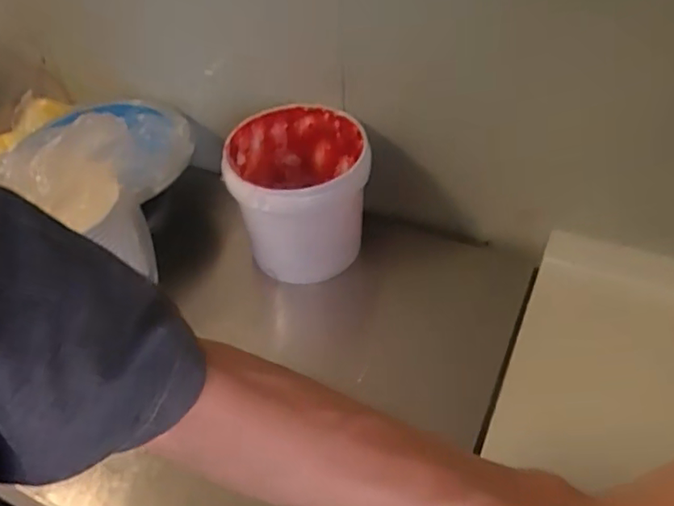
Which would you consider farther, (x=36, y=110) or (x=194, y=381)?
(x=36, y=110)

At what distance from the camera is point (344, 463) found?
29.1 cm

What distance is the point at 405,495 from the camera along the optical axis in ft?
0.924

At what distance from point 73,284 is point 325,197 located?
50.3 centimetres

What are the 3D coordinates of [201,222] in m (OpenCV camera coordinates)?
(-0.234, -0.052, 1.010)

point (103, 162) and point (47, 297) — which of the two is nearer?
point (47, 297)

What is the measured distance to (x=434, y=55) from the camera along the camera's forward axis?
2.404ft

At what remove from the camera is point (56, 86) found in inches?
43.52

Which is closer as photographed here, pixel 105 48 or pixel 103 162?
pixel 103 162

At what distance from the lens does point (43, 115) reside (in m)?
1.017

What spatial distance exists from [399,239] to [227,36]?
0.423 m

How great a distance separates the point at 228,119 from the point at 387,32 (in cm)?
42.4

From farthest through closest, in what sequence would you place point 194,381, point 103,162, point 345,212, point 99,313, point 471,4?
point 345,212 → point 103,162 → point 471,4 → point 194,381 → point 99,313

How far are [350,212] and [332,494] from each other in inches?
20.98

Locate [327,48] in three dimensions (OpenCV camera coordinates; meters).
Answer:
(-0.013, -0.262, 0.764)

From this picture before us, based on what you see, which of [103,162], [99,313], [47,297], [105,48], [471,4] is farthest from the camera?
[105,48]

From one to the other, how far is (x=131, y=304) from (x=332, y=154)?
64.8cm

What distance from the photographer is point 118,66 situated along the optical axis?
3.169 ft

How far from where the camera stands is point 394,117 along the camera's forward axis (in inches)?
35.25

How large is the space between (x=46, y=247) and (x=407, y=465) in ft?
0.647

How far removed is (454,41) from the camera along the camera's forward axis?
0.700 meters

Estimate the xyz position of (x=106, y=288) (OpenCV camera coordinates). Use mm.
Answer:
(-112, 17, 282)

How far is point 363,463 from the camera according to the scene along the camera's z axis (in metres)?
0.290
